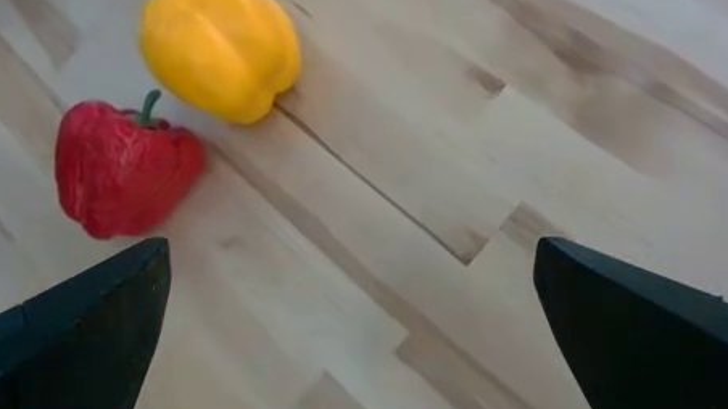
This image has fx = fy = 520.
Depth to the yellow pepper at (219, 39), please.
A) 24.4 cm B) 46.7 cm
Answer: A
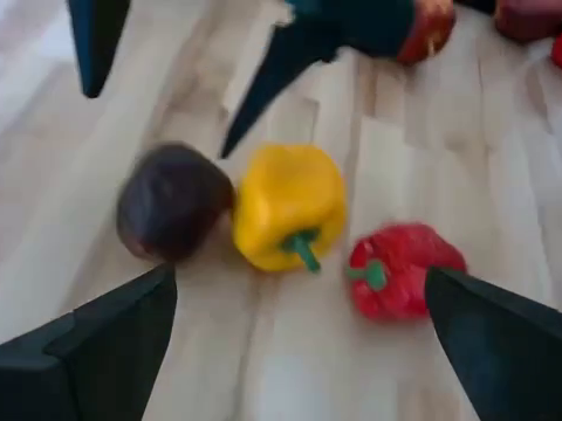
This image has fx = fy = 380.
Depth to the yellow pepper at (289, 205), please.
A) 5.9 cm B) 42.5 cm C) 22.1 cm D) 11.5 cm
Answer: C
